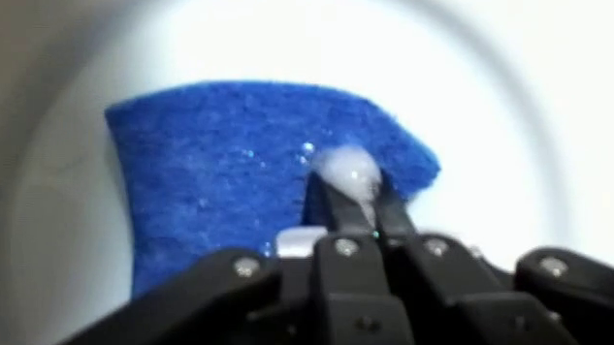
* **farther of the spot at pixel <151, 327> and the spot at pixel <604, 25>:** spot at pixel <604, 25>
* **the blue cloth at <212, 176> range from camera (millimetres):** 171
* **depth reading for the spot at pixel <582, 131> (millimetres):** 185
